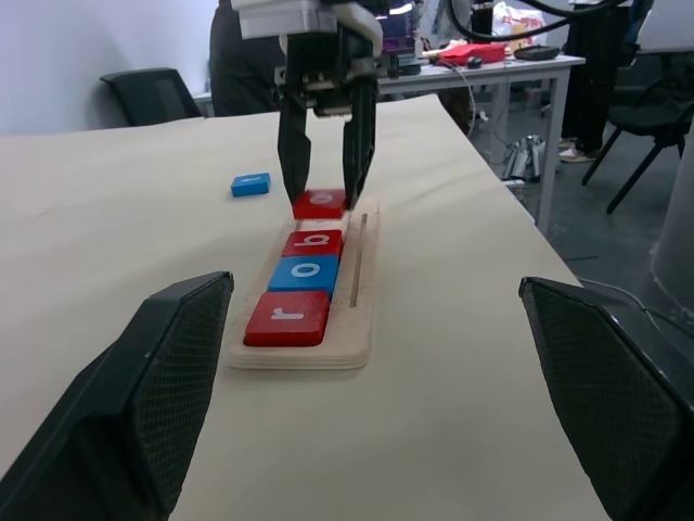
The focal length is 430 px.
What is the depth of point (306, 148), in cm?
26.4
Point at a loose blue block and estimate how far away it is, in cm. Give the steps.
Pixel: (252, 185)
Opposite edges: (231, 187), (269, 183)
Apparent size = √((269 - 231)² + (187 - 183)²) = 38 px
Actual size ≈ 3.3 cm
Distance = focal length · actual size / apparent size = 430 · 3.3 / 38 = 37.3 cm
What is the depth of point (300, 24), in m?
0.192
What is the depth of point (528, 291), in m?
0.101
